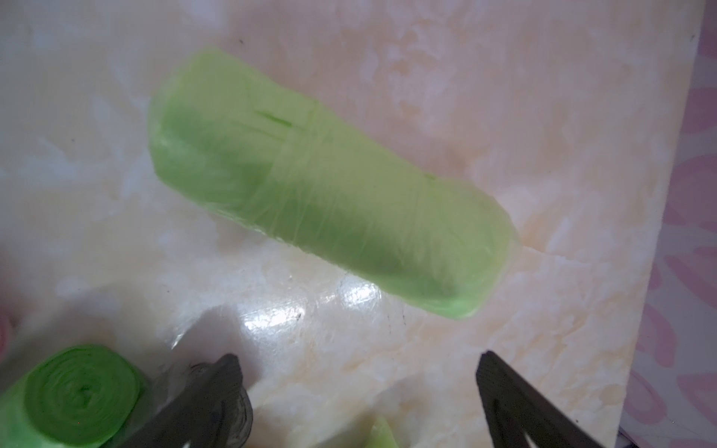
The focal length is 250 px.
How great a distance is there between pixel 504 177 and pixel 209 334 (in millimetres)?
191

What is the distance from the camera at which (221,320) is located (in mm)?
137

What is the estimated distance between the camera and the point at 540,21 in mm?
134

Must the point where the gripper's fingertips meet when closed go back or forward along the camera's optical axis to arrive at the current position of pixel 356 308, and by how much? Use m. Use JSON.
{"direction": "forward", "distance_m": 0.058}

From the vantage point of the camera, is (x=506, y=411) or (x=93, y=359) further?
(x=93, y=359)

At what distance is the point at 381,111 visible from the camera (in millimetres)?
128

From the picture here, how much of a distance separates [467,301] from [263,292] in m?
0.103

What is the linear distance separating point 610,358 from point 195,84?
1.127ft

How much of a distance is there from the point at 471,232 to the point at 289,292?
0.099 metres

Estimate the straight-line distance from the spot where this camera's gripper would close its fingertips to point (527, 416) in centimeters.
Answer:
5.4

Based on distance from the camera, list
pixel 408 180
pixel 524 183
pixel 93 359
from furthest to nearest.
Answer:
1. pixel 524 183
2. pixel 93 359
3. pixel 408 180

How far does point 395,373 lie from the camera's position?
0.173 m

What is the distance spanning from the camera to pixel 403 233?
0.095m

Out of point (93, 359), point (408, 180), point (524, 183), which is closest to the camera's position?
point (408, 180)

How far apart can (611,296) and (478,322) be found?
122 mm

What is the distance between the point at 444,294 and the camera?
106mm

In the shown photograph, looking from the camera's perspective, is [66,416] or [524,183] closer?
[66,416]

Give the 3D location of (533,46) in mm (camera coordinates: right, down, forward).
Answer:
(98, -91, 137)

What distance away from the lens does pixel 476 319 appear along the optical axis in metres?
0.176

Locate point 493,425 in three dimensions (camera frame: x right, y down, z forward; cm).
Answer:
(4.7, 6.4, 8.5)

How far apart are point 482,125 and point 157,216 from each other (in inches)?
6.84

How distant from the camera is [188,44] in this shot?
0.105 metres

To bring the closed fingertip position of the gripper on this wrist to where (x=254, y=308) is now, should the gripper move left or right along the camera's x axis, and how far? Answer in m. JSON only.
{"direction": "left", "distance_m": 0.056}

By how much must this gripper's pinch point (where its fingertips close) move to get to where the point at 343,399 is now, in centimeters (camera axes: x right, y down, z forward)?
(-0.8, 5.9, 7.4)

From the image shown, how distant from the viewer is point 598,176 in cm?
16.9

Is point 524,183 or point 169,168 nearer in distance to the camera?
point 169,168

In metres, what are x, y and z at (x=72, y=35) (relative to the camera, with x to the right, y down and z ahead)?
(-0.109, -0.068, 0.097)
